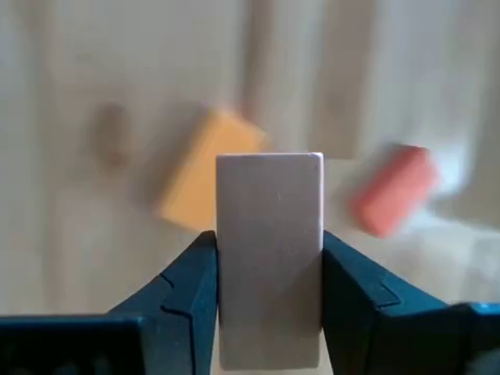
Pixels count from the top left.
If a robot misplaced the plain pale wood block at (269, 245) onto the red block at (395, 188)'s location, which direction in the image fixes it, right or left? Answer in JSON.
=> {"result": "left"}
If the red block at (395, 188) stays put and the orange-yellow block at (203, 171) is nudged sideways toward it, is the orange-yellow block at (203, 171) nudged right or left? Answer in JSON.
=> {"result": "right"}
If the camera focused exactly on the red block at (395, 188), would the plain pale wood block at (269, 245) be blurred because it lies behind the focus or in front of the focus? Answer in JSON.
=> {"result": "in front of the focus"}
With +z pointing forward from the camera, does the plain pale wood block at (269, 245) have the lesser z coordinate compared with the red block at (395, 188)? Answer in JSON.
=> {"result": "yes"}
